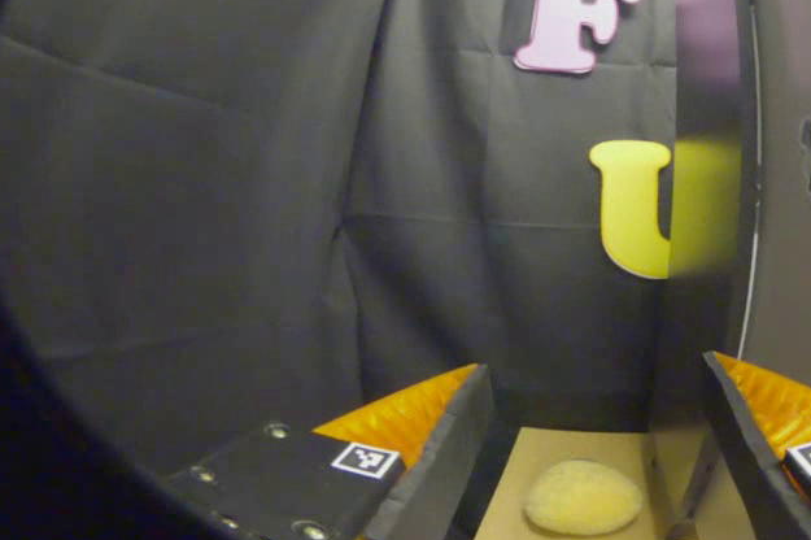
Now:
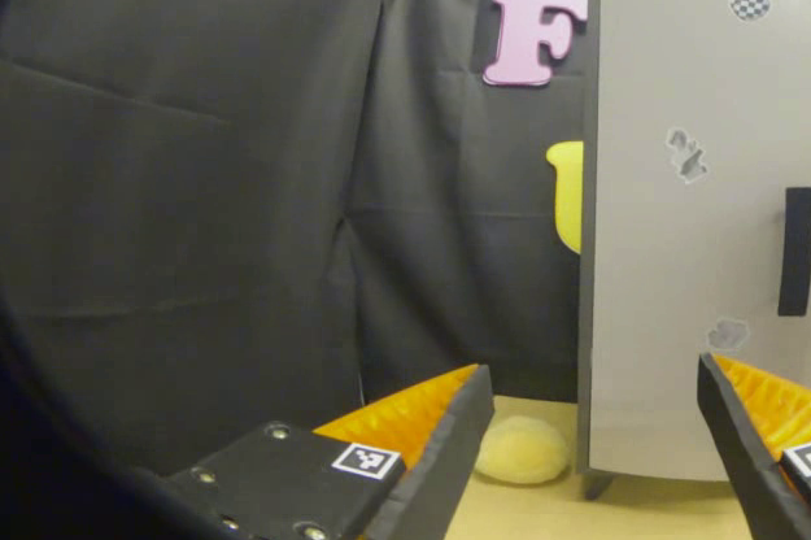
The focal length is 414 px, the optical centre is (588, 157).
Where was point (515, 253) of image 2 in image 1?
[553, 272]
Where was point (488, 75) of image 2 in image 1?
[521, 59]
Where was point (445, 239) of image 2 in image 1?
[468, 254]
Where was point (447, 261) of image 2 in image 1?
[469, 281]
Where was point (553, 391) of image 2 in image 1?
[602, 423]
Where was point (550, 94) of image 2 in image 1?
[593, 84]
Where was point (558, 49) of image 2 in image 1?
[603, 33]
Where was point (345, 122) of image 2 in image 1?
[345, 108]
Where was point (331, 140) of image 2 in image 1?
[327, 130]
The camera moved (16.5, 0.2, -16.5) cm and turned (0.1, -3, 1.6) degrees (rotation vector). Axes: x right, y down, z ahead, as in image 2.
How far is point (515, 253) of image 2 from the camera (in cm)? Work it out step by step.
Same point in image 1: (553, 272)
Lens distortion: too large to triangulate
Depth ≈ 102.1 cm
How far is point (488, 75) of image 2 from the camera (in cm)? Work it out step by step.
Same point in image 1: (521, 59)
Lens distortion: too large to triangulate
Depth ≈ 112.1 cm
